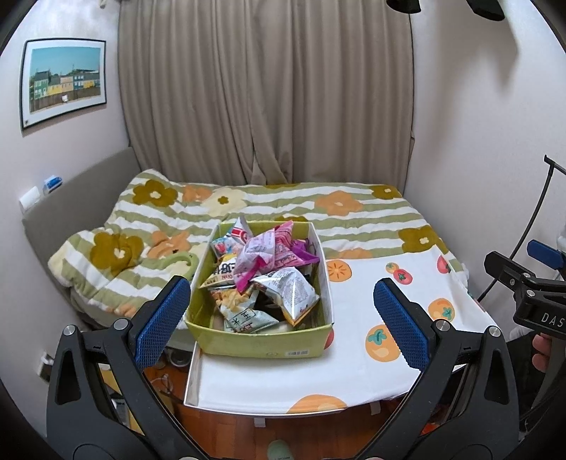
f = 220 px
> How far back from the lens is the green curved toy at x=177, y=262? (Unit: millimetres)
836 millimetres.
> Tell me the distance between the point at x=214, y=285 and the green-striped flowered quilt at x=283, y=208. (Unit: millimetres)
866 millimetres.
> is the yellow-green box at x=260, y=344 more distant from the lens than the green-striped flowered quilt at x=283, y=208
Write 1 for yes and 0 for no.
0
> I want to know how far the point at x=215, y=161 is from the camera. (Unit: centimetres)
153.0 centimetres.
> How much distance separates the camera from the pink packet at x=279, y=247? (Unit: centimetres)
41.5 centimetres.
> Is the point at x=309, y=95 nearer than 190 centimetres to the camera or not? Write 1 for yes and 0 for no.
1
